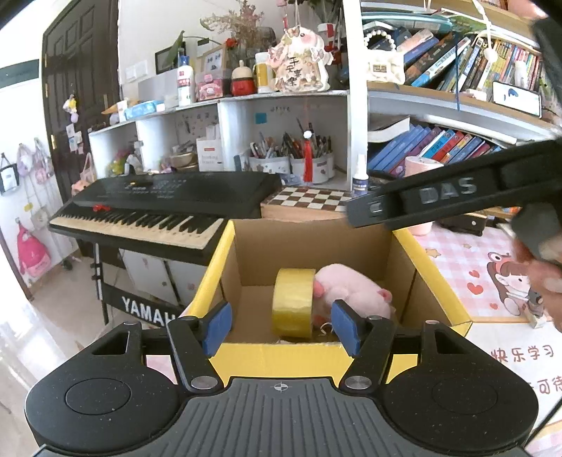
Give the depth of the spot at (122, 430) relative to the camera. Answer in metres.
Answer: 0.038 metres
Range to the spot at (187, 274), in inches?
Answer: 44.8 inches
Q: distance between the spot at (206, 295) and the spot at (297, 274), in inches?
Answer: 4.4 inches
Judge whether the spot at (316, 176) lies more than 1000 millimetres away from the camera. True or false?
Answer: false
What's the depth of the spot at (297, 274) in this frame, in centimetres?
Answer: 30.3 centimetres
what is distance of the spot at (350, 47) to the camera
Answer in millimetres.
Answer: 472 millimetres
